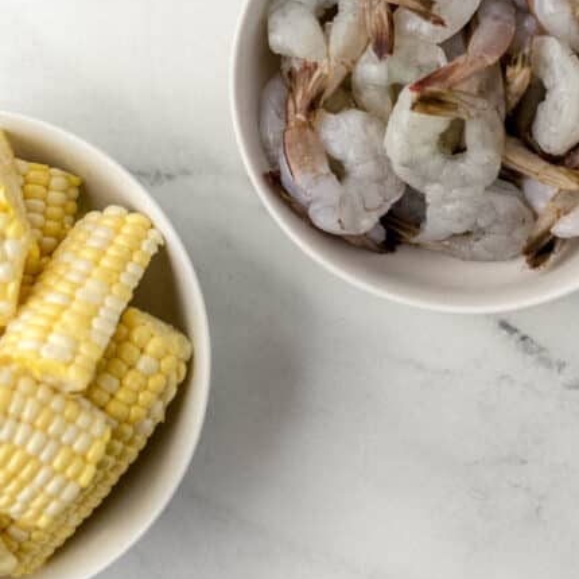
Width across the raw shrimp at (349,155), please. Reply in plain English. The physical width of the raw shrimp at (349,155) comes out to 3.7 cm.
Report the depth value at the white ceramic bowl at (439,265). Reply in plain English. The white ceramic bowl at (439,265) is at a depth of 75.1 cm.
